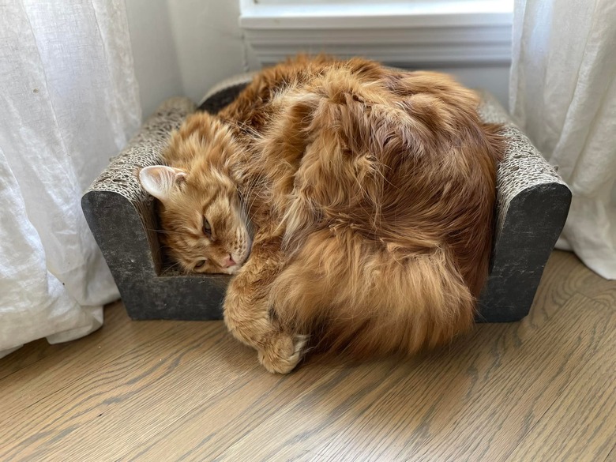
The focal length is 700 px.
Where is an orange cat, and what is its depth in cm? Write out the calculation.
Location: (336, 208)
Edges: (143, 183), (490, 212)
Span in the image = sqrt((490 - 143)**2 + (212 - 183)**2) = 348 px
Physical span ~ 34.2 cm
Distance = focal length * physical span / span in the image = 700 * 34.2 / 348 = 68.8 cm
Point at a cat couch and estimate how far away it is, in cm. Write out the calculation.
Location: (204, 295)
Edges: (89, 220), (563, 220)
Span in the image = 563 - 89 = 474 px
Physical span ~ 49.1 cm
Distance = focal length * physical span / span in the image = 700 * 49.1 / 474 = 72.5 cm
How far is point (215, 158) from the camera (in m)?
0.751
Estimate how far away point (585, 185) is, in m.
0.803
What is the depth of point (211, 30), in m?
0.961
